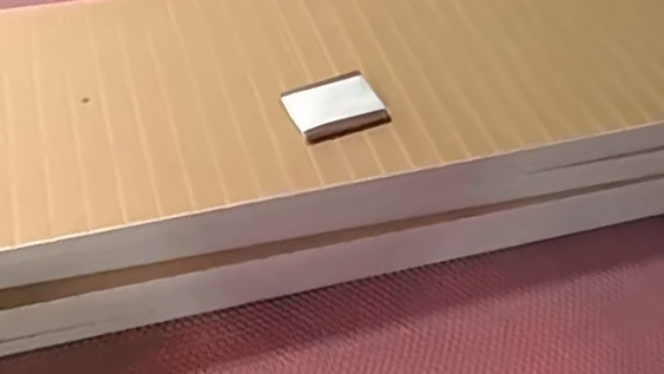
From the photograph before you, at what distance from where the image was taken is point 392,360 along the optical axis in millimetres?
523

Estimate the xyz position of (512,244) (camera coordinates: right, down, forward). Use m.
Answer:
(0.139, 0.045, 0.579)

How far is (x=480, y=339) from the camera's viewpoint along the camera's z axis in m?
0.54

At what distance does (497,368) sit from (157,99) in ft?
0.98

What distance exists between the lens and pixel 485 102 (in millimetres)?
527

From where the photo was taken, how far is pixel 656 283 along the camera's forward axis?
57.4 cm

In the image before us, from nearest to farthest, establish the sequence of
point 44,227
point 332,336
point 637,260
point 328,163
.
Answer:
point 44,227 < point 328,163 < point 332,336 < point 637,260

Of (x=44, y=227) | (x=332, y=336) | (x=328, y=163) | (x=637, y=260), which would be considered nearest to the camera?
(x=44, y=227)

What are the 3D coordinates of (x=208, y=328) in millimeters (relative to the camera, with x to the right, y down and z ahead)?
(-87, 100, 529)

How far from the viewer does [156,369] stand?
0.51 metres

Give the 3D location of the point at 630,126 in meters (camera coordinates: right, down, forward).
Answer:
(0.202, -0.040, 0.512)

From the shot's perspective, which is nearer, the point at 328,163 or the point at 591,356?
the point at 328,163

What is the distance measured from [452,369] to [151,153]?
25.2cm

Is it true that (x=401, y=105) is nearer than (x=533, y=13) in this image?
Yes

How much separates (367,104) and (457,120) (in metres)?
0.06

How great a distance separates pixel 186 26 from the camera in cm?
55.7

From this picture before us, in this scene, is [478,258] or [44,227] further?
[478,258]

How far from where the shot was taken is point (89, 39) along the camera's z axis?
21.14 inches

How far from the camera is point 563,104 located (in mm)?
529

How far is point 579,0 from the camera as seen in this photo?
59.9 centimetres

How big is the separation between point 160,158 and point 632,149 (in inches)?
12.60

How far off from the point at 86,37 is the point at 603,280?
0.42 metres

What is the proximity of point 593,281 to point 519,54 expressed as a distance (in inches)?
7.18
